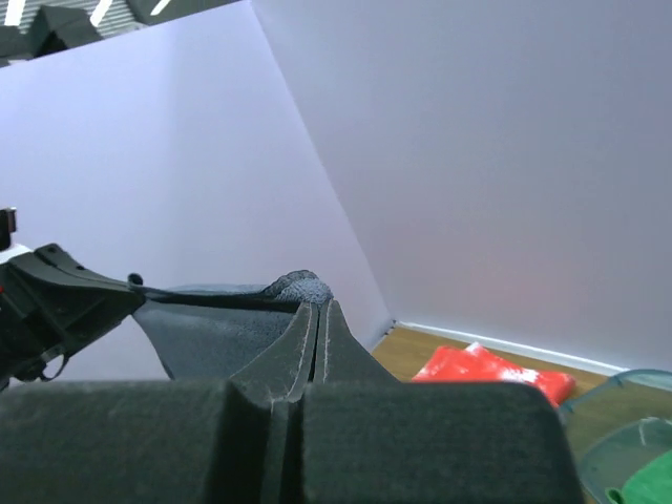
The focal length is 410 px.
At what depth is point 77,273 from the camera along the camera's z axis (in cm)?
38.4

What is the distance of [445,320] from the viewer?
110.3 centimetres

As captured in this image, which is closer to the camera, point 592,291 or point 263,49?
point 592,291

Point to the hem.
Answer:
(222, 327)

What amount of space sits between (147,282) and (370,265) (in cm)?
61.1

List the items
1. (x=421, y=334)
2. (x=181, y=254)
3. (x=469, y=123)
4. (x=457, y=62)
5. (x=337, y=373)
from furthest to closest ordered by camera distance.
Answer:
(x=421, y=334) > (x=181, y=254) > (x=469, y=123) > (x=457, y=62) > (x=337, y=373)

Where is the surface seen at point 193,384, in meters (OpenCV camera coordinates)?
(-0.012, 0.011, 0.034)

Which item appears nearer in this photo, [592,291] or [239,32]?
[592,291]

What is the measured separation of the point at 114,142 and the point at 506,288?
845 mm

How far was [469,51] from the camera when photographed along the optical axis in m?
0.676

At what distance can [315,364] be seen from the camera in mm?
89

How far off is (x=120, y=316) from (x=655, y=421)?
819 millimetres

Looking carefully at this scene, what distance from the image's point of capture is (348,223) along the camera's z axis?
1.154m

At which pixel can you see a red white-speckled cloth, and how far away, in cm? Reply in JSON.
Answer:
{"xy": [488, 372], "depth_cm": 87.6}

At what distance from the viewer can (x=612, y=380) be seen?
693 millimetres

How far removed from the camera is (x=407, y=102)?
81.0cm

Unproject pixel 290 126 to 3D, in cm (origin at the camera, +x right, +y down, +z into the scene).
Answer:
(-12.0, -31.4, 101.4)

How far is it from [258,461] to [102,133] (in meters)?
0.851

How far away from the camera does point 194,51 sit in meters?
0.850
